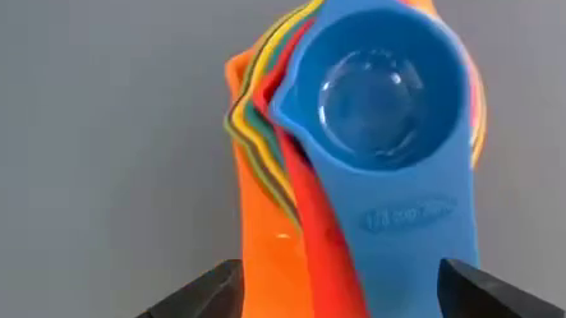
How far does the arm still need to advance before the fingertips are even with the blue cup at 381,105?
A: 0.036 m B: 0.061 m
A
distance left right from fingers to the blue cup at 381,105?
Right 0.010 m.
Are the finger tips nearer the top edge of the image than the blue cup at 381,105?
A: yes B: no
B
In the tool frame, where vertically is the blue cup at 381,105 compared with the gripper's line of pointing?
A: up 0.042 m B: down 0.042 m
A
